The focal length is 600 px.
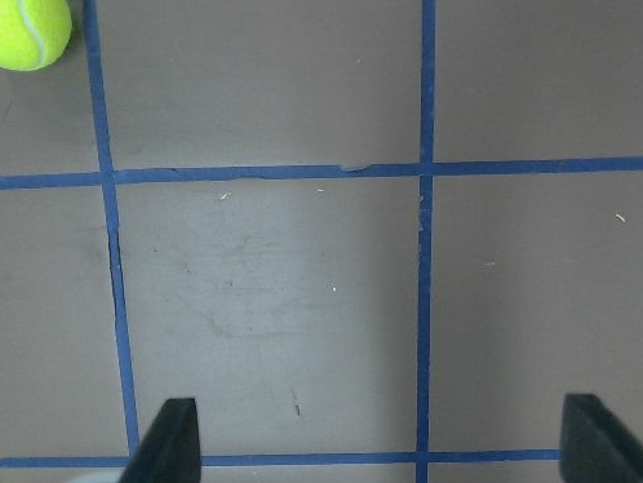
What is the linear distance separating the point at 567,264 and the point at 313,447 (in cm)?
25.1

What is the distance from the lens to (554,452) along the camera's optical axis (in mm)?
490

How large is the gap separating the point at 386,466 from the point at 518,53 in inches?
13.35

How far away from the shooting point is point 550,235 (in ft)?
1.49

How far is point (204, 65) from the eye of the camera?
0.44 m

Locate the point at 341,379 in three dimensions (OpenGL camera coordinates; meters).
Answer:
(0.016, -0.111, -0.482)

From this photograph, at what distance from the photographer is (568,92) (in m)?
0.43

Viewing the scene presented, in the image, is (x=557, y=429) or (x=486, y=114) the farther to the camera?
(x=557, y=429)

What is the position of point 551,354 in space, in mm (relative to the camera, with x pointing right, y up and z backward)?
(183, -90, -473)

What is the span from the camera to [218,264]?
466mm

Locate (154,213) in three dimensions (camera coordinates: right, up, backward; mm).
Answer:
(-126, 21, -460)

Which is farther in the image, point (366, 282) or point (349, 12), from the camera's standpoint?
point (366, 282)

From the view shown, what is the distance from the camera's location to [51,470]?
505 mm

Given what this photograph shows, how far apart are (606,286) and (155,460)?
0.43 metres

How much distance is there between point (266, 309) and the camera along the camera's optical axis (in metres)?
0.47

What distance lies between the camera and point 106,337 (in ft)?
1.58

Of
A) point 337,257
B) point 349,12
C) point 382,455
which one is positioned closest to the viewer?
point 349,12

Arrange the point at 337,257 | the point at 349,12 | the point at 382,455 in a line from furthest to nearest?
the point at 382,455
the point at 337,257
the point at 349,12

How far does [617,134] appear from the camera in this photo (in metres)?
0.44

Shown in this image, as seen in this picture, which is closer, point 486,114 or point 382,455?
point 486,114

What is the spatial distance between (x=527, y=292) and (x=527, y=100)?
145 mm

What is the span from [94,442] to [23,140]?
9.75 inches

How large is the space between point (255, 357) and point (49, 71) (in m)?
0.26
